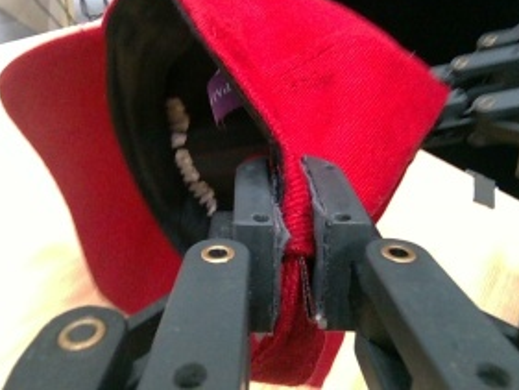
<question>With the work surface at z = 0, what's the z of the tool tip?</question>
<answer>17.3 centimetres</answer>
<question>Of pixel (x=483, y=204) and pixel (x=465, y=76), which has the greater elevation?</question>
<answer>pixel (x=465, y=76)</answer>
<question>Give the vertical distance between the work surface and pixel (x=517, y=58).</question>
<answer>18.8 centimetres</answer>
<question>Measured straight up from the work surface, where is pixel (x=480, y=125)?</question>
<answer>17.1 centimetres</answer>
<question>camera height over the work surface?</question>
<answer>25.2 centimetres</answer>
